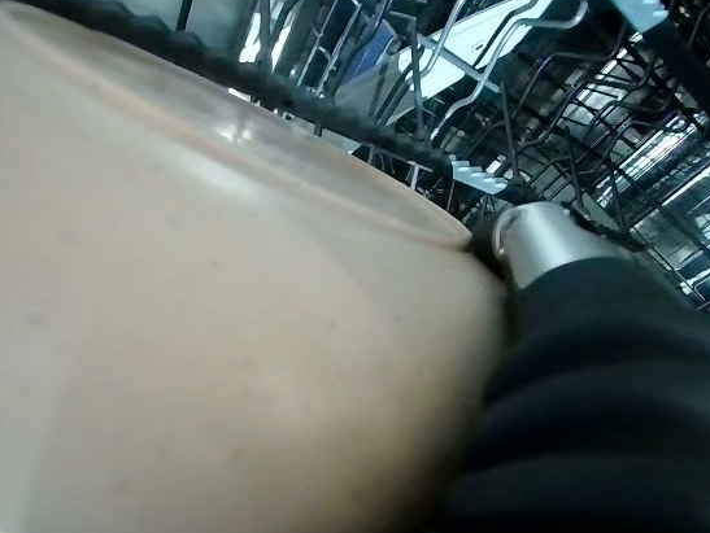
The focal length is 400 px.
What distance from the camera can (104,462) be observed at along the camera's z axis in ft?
0.157

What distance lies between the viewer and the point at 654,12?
0.142 m

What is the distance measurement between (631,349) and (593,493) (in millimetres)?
20

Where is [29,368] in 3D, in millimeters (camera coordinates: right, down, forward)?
(-38, 12, 48)

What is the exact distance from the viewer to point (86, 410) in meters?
0.048

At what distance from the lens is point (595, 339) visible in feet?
0.178

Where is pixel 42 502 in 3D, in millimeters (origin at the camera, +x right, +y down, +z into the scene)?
(-37, 28, 47)

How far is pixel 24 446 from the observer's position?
0.153 ft

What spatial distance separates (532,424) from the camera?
51mm

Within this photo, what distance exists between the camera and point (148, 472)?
4.9 cm

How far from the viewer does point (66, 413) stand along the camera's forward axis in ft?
0.156
